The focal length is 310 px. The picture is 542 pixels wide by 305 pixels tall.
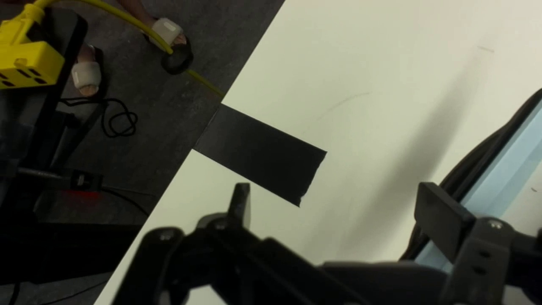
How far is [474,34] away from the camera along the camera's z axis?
0.800 ft

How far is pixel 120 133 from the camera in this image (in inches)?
48.88

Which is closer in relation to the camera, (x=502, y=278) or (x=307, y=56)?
(x=502, y=278)

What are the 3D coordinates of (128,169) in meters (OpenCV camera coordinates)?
(-0.554, 0.061, 1.198)

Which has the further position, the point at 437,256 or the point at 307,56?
the point at 307,56

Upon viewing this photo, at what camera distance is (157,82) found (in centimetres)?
125.7

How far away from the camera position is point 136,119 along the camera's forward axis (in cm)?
124.1

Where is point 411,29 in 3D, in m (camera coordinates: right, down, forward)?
(0.115, -0.103, 0.258)

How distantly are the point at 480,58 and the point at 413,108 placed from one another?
0.062 meters

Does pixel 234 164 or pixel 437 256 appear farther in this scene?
pixel 234 164

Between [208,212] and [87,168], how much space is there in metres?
1.193

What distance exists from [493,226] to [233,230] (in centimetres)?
9.4

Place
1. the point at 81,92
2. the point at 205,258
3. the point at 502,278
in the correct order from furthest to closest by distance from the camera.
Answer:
the point at 81,92, the point at 205,258, the point at 502,278

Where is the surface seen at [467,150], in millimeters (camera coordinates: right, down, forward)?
(142, -2, 226)

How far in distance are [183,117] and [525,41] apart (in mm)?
1097

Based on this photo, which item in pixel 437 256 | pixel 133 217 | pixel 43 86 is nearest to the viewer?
pixel 437 256

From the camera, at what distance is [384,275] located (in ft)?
0.301

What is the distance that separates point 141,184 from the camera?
1.173 meters

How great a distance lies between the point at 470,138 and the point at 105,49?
1.509m

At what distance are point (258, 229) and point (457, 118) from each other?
0.574 feet

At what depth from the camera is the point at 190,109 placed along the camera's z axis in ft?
3.915

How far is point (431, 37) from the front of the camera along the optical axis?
0.827 feet

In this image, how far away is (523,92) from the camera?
0.740ft
